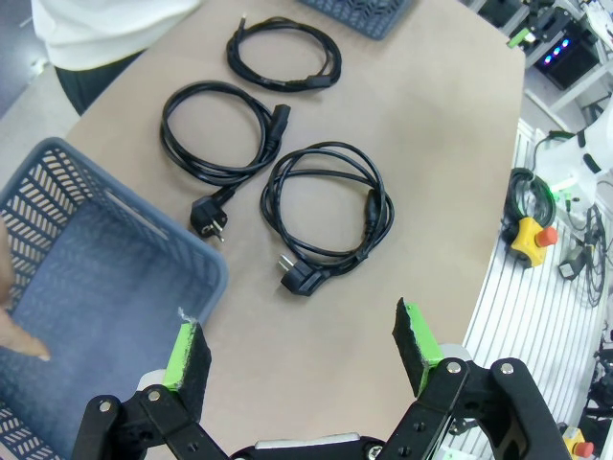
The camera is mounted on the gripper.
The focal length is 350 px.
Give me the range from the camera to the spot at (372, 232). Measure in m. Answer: 0.413 m
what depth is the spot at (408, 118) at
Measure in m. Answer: 0.499 m
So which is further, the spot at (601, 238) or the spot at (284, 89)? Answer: The spot at (601, 238)
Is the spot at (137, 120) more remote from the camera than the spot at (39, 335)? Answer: Yep
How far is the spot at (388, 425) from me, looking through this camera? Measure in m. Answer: 0.367 m
